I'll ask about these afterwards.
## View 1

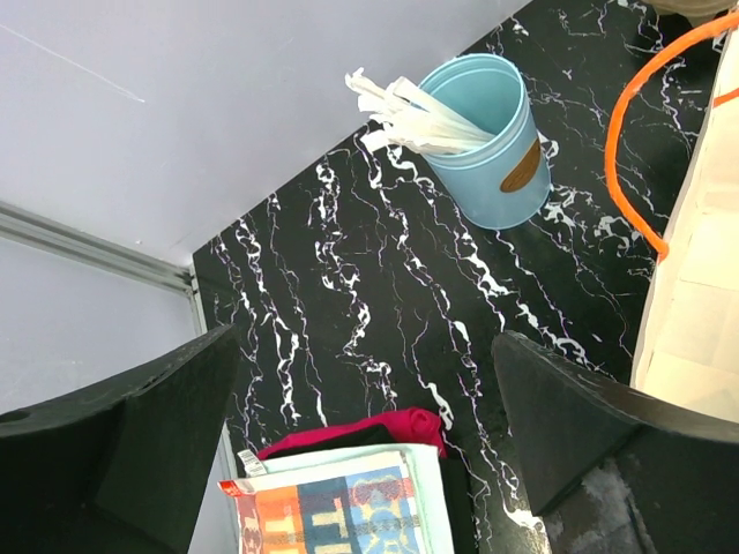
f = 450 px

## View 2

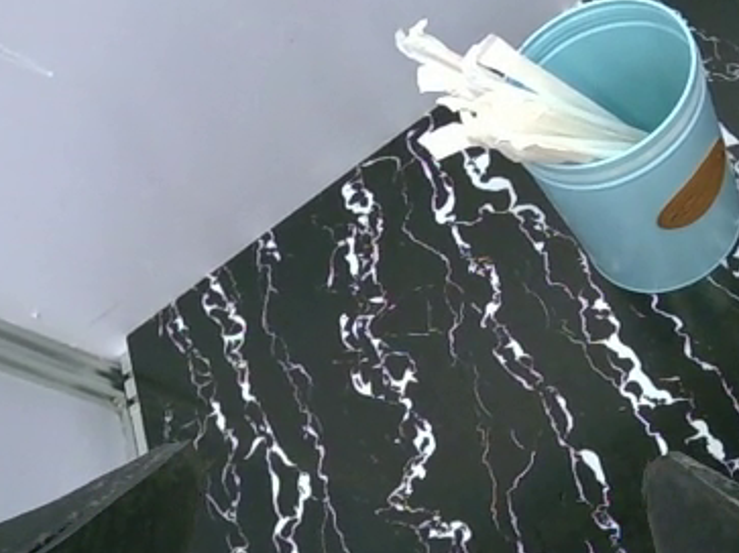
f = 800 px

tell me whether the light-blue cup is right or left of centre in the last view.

Right

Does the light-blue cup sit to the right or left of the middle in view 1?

Right

